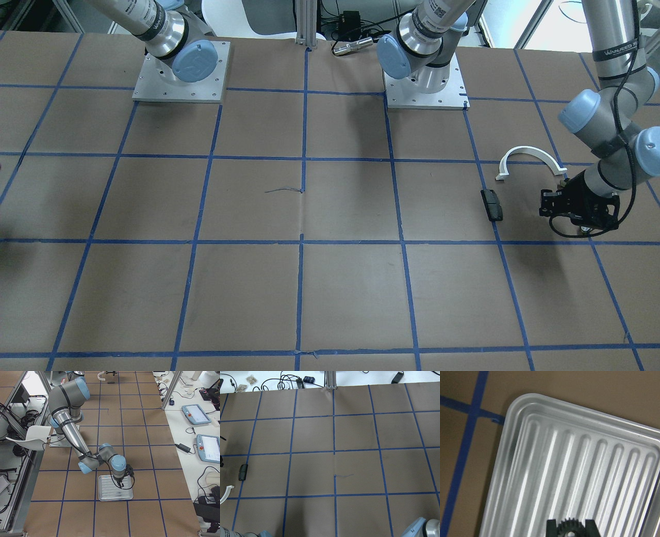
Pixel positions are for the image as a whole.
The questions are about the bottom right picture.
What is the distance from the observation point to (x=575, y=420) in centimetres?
22.4

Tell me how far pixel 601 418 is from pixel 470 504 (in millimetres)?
174

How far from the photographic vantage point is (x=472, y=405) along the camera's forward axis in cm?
22.0

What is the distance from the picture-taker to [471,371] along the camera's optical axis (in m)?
0.216

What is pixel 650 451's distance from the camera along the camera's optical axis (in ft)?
0.764

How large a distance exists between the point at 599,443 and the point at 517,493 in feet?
0.353

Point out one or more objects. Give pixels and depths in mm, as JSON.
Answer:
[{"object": "tray", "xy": [546, 446], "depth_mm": 227}]

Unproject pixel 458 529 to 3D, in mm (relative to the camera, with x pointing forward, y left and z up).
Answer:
(234, 105, -86)

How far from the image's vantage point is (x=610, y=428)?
0.746ft

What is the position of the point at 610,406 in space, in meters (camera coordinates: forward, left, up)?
(0.227, -0.068, 0.052)

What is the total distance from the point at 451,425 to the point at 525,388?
88 millimetres

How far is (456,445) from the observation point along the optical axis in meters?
0.223

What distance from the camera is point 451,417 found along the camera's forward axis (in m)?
0.220

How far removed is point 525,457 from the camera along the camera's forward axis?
227mm

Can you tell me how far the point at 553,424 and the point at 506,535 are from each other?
138mm
